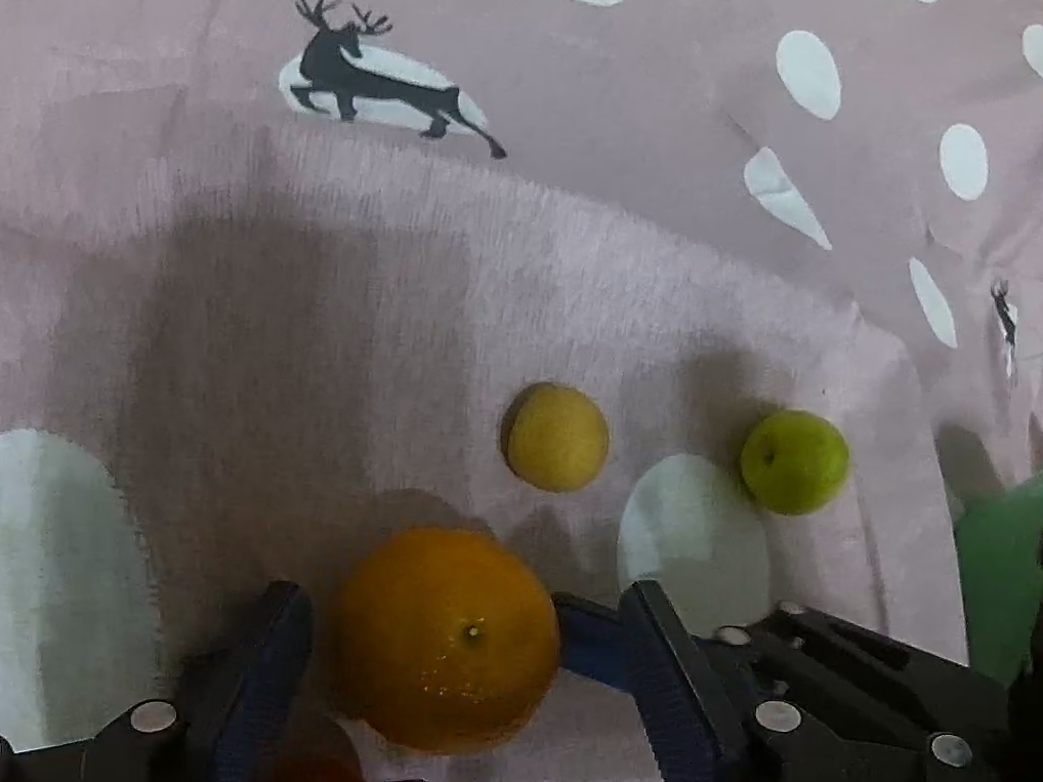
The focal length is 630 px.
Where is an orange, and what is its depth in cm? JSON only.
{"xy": [448, 642], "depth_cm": 10.5}
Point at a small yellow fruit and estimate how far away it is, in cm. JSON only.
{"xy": [557, 437], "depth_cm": 15.4}
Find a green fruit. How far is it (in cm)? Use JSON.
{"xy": [793, 462], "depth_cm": 18.2}
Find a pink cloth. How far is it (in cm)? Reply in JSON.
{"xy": [371, 293], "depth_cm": 15.0}
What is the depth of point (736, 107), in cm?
29.9
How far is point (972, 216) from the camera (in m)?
0.404
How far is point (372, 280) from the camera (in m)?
0.150
